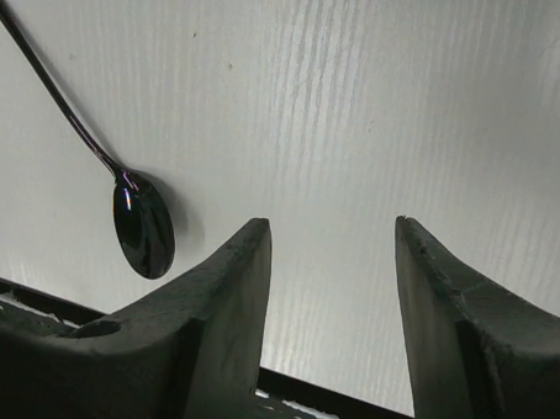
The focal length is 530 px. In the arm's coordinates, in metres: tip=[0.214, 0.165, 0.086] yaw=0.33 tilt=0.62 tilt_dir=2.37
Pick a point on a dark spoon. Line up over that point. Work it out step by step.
Dark spoon: at (141, 217)
Spot straight below the gripper: (392, 144)
Error right in the image ≈ -0.120 m
Error up in the image ≈ -0.045 m
Image right, in the arm's axes = (cos(yaw), sin(yaw)) = (cos(0.33), sin(0.33)) = (0.946, 0.324)
Image up, in the arm's axes = (-sin(yaw), cos(yaw)) = (-0.324, 0.946)
Move = error right * image right + error up * image up = -0.120 * (0.946, 0.324) + (-0.045) * (-0.324, 0.946) = (-0.099, -0.081) m
Target = tip + move = (0.214, 0.165) + (-0.099, -0.081) = (0.115, 0.084) m
Distance to move = sqrt((-0.099)^2 + (-0.081)^2) = 0.128 m
Lined up to begin with (within 0.02 m)? 0.128 >= 0.02, so no
